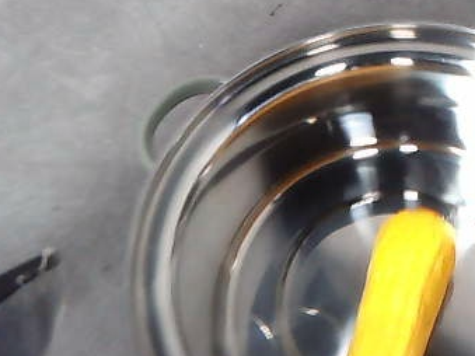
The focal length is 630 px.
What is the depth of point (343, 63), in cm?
33.1
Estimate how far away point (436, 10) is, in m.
0.52
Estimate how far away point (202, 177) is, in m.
0.31
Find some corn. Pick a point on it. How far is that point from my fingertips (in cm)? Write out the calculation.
Where the fingertips would meet: pixel (286, 268), depth ≈ 13.4 cm
Corn: pixel (411, 261), depth ≈ 30.6 cm
Forward = object depth - fingertip depth = 30.6 - 13.4 = 17.2 cm
Right of the fingertips ≈ 6.0 cm
Down from the fingertips ≈ 3.0 cm
Distance = sqrt(forward^2 + right^2 + down^2) = sqrt(17.2^2 + 6.0^2 + 3.0^2) = 18.5 cm
